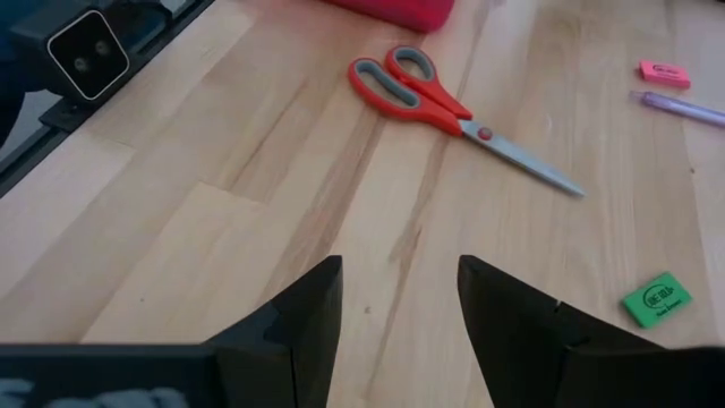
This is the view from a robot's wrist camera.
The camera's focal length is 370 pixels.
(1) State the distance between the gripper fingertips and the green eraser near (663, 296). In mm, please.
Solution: It measures 206mm.
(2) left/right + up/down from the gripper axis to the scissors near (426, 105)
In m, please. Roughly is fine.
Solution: Go 0.04m right and 0.03m up.
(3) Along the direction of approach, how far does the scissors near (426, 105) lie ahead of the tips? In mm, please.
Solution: 186mm from the fingertips.
